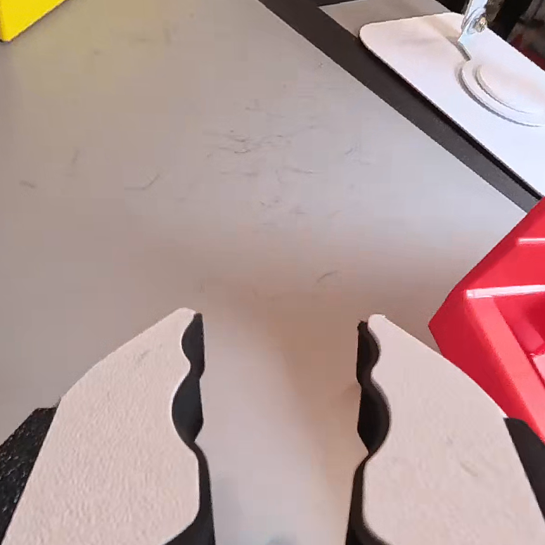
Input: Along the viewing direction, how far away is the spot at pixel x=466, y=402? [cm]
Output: Around 9.3 cm
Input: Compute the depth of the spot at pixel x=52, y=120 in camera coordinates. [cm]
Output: Around 28.4 cm
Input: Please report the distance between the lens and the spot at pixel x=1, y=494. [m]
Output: Around 0.072 m
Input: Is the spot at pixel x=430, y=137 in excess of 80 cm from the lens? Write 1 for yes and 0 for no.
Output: 0
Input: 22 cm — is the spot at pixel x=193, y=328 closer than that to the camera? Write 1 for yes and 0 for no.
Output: 1
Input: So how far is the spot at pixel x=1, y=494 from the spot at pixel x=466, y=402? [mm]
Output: Around 80 mm
